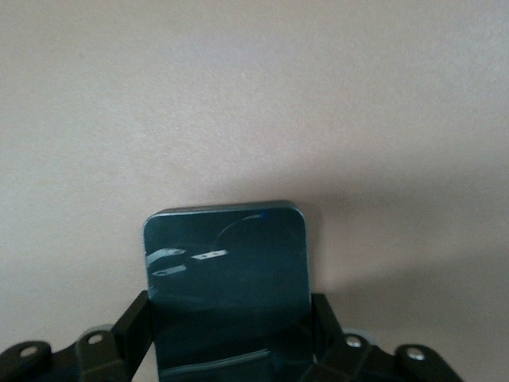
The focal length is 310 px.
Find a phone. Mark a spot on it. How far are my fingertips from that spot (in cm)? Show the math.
Where the fingertips would meet: at (236, 304), depth ≈ 16.4 cm
Phone: at (231, 294), depth ≈ 13.7 cm
Ahead = object depth - fingertip depth = 13.7 - 16.4 = -2.7 cm
Right of the fingertips ≈ -0.1 cm
Down from the fingertips ≈ -1.4 cm
Total distance = √(ahead² + right² + down²) = √((-2.7)² + (-0.1)² + (-1.4)²) = 3.0 cm
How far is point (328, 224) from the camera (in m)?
0.149
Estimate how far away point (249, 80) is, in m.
0.148
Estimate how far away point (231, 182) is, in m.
0.152
